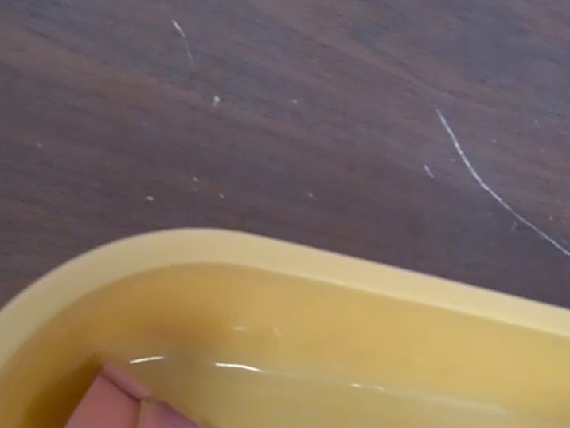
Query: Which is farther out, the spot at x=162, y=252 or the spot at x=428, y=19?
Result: That's the spot at x=428, y=19.
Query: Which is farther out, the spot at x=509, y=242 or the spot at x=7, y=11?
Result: That's the spot at x=509, y=242.
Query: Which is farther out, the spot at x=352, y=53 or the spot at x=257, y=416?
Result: That's the spot at x=352, y=53.
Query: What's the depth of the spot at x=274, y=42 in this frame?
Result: Roughly 7.3 inches.
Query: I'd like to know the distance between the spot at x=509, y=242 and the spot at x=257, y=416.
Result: I get 4.5 inches.
